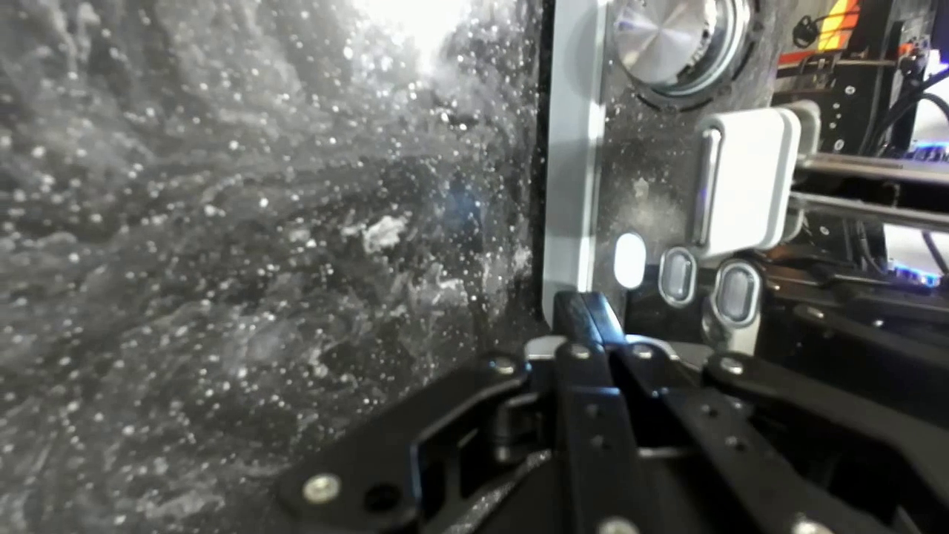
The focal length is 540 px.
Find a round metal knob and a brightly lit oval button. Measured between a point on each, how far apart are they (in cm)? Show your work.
Round metal knob: at (660, 40), depth ≈ 13.0 cm
Brightly lit oval button: at (631, 259), depth ≈ 16.4 cm
Difference in the image plane ≈ 5.2 cm
Depth difference = 16.4 - 13.0 = 3.4 cm
Straight-line distance = √(difference in the image plane² + depth difference²) = √(5.2² + 3.4²) = 6.2 cm
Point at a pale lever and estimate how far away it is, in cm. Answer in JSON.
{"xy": [749, 177], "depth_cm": 11.6}
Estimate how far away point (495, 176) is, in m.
0.181
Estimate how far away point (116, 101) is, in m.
0.117
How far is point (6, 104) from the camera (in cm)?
10.7
